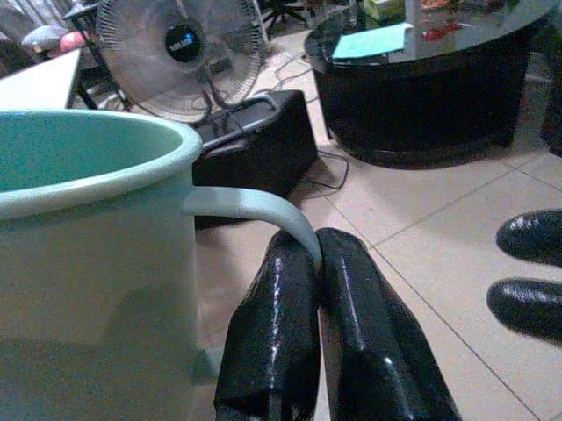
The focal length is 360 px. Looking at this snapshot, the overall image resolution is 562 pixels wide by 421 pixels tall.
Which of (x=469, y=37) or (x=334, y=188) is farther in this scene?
(x=334, y=188)

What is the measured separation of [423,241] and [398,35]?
2.117 ft

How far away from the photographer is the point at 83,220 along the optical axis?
66 mm

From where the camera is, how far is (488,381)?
74.5cm

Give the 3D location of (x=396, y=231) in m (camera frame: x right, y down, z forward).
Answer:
(0.339, 0.062, 1.068)

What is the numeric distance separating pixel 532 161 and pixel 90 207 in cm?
132.0

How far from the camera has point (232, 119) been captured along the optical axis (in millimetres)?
1196

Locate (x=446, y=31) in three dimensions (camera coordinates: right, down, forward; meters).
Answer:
(0.486, -0.531, 1.057)

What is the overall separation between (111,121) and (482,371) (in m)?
0.88

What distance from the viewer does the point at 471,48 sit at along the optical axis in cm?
94.3

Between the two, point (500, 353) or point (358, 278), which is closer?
point (358, 278)

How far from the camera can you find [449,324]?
0.84m

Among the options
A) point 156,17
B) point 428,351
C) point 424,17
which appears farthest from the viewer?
point 424,17

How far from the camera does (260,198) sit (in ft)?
0.28

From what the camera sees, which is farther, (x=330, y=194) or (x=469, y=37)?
(x=330, y=194)

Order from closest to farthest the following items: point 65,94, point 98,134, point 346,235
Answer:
point 346,235 < point 98,134 < point 65,94

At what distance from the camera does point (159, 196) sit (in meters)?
0.08

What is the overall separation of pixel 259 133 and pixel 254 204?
42.05 inches

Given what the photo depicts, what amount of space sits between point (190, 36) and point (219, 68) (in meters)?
0.12

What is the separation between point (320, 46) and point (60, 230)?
134.6 cm

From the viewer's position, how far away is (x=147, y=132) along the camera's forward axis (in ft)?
0.39

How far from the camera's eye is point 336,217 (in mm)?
1183

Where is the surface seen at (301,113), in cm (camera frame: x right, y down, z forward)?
(6.9, -34.7, 128.7)
